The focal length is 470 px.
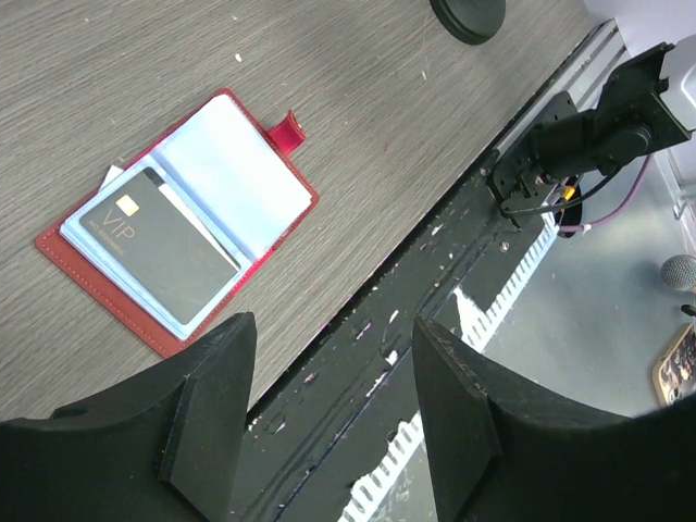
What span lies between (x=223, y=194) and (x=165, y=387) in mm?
239

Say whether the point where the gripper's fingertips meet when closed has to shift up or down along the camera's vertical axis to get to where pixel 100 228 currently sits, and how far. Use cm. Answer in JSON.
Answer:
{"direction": "up", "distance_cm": 3.7}

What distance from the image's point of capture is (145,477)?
0.208 ft

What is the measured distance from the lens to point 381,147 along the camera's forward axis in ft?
1.319

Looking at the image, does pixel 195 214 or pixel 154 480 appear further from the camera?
pixel 195 214

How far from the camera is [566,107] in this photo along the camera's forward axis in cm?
56.1

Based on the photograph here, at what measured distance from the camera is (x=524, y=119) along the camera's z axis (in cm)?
53.0

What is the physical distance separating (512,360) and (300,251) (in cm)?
26.0

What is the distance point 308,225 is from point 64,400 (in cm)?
19.1

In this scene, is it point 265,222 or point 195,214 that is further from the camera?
point 265,222

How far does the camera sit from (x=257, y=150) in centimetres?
32.4

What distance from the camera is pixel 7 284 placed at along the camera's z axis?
0.243 m

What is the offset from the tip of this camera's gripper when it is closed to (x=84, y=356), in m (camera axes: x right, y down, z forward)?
(-0.143, 0.035, 0.111)

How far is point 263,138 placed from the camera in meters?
0.326

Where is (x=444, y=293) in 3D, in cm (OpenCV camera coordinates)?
(8.7, 2.9, 42.9)

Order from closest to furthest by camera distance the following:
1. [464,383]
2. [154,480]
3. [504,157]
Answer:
1. [154,480]
2. [464,383]
3. [504,157]

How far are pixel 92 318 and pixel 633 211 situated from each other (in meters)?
0.673

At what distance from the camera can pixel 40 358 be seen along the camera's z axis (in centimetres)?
24.8

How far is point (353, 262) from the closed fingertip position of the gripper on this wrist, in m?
0.227

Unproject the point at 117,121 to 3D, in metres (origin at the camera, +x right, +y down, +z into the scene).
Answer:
(-0.140, -0.085, 0.282)

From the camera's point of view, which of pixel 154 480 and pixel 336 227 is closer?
pixel 154 480

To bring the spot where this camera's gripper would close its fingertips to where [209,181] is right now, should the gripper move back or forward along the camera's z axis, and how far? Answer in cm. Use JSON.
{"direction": "forward", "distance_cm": 15.4}

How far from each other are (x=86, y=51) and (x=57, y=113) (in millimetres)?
43

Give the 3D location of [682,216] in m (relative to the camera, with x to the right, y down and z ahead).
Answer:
(0.531, -0.070, 0.749)

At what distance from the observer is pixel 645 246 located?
0.664 m

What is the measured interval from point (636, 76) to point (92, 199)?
0.446 meters

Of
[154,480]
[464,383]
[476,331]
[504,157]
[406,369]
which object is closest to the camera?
[154,480]
